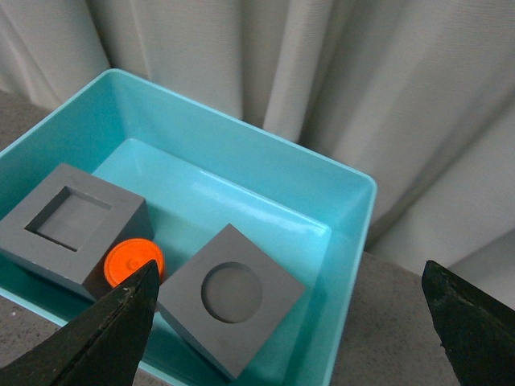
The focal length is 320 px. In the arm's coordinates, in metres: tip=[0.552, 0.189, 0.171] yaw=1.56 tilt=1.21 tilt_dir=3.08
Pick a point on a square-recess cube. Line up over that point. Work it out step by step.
Square-recess cube: pixel (59, 233)
Going straight down, the gripper lands at: (237, 372)
Gap right in the picture ≈ -0.159 m
Gap up in the picture ≈ 0.101 m
Picture right, in the arm's axes = (cos(yaw), sin(yaw)) = (cos(1.56), sin(1.56)) = (0.011, 1.000)
Picture up, in the arm's axes = (-sin(yaw), cos(yaw)) = (-1.000, 0.011)
Move = gap right × picture right + gap up × picture up = -0.159 × (0.011, 1.000) + 0.101 × (-1.000, 0.011) = (-0.103, -0.158) m
Goal = tip + move = (0.552, 0.189) + (-0.103, -0.158) = (0.449, 0.031) m
Length of the move = √((-0.103)² + (-0.158)²) = 0.189 m
Already lined up (within 0.02 m)? 0.189 ≥ 0.02, so no
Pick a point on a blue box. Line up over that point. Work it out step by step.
Blue box: pixel (208, 170)
Going straight down, the gripper lands at: (237, 372)
Gap right in the picture ≈ -0.046 m
Gap up in the picture ≈ 0.240 m
Picture right, in the arm's axes = (cos(yaw), sin(yaw)) = (cos(1.56), sin(1.56)) = (0.011, 1.000)
Picture up, in the arm's axes = (-sin(yaw), cos(yaw)) = (-1.000, 0.011)
Move = gap right × picture right + gap up × picture up = -0.046 × (0.011, 1.000) + 0.240 × (-1.000, 0.011) = (-0.241, -0.043) m
Goal = tip + move = (0.552, 0.189) + (-0.241, -0.043) = (0.311, 0.146) m
Length of the move = √((-0.241)² + (-0.043)²) = 0.245 m
Already lined up (within 0.02 m)? 0.245 ≥ 0.02, so no
